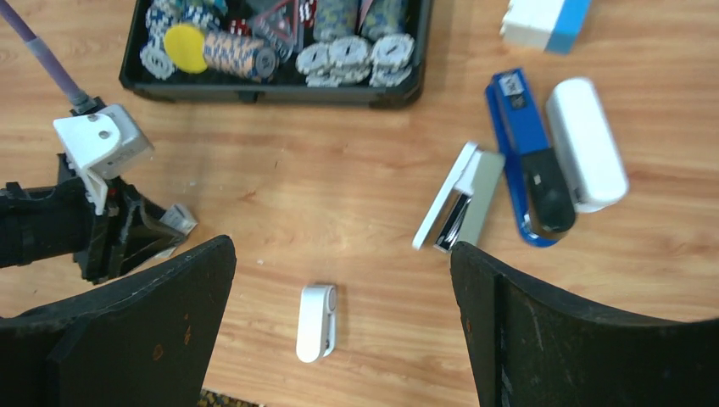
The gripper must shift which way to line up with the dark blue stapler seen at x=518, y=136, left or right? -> right
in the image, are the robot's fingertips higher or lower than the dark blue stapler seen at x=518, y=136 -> lower
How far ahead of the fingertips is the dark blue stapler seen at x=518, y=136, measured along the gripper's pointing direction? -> roughly 138 millimeters
